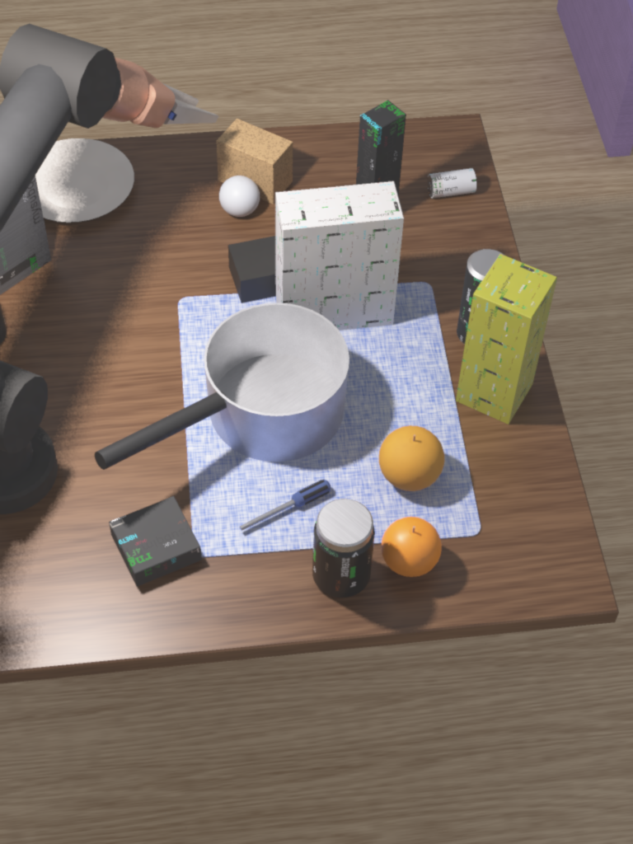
<question>So how far is the spot at (110, 210) from the box near (381, 145)? Round it. Write numbers in words.</question>
<answer>thirty-eight centimetres</answer>
<question>So how far is the screwdriver near (296, 500) from the spot at (351, 823)? Round it. Write numbers in words.</question>
<answer>sixty-nine centimetres</answer>
<question>So how far is the spot at (47, 718) from the ball near (239, 196)? Round it. Write numbers in words.</question>
<answer>eighty-seven centimetres</answer>
<question>So how far is the spot at (25, 797) from the spot at (3, 42)? Round it. Write numbers in words.</question>
<answer>one hundred seventy-four centimetres</answer>
<question>So how far is the spot at (313, 378) from the spot at (400, 295)? Round it. Write numbers in words.</question>
<answer>eighteen centimetres</answer>
<question>Range to the screwdriver near (296, 500)? Round it. Write numbers in words.</question>
<answer>one hundred sixty-six centimetres</answer>
